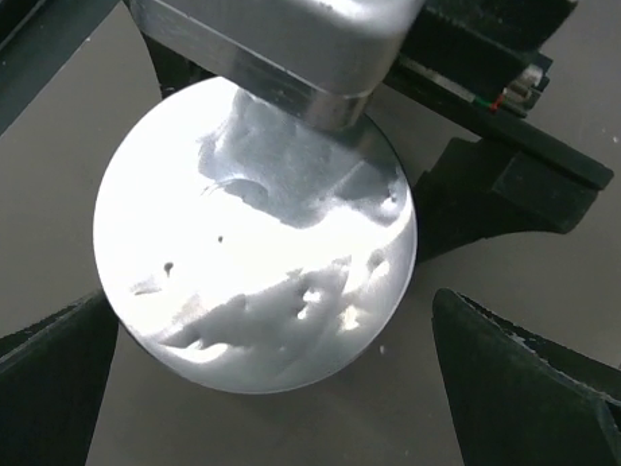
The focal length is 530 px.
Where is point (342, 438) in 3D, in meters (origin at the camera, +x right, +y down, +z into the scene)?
(0.014, 0.088, 0.224)

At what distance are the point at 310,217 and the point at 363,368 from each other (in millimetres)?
114

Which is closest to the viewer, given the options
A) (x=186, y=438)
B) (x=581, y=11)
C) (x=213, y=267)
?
(x=213, y=267)

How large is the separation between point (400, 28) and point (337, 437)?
19.5cm

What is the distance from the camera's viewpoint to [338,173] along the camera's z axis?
0.14m

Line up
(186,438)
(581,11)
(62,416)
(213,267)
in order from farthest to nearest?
(581,11), (186,438), (213,267), (62,416)

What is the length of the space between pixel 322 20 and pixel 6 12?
244 millimetres

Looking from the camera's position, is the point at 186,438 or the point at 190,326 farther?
the point at 186,438

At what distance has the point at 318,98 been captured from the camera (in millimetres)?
76

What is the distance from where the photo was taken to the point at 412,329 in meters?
0.23

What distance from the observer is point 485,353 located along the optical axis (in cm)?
11.4

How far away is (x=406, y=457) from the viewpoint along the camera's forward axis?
225mm

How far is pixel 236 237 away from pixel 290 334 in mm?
28

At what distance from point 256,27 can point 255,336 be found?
0.261ft

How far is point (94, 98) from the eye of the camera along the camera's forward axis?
0.24 meters

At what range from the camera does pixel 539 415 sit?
0.09 m

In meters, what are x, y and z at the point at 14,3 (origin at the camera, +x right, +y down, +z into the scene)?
(-0.140, -0.109, 0.242)

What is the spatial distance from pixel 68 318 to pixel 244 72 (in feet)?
0.25

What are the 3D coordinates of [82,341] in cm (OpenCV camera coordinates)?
(-5.4, 2.6, 12.2)

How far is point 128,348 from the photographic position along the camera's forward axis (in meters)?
0.22

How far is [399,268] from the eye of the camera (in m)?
0.14

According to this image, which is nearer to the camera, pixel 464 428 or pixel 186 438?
pixel 464 428
